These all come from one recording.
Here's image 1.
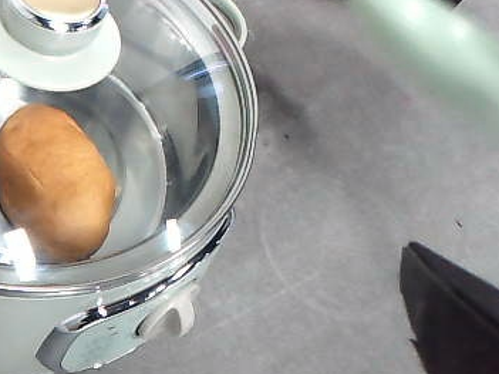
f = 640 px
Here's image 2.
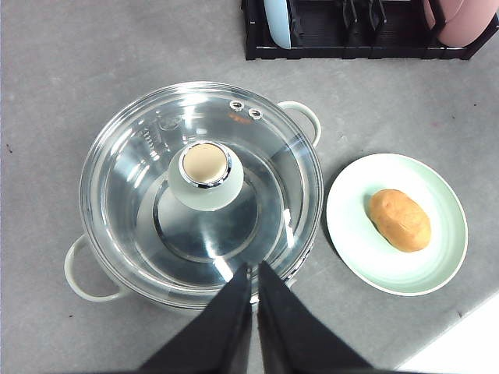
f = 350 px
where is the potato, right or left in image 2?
Right.
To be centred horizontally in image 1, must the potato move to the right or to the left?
Right.
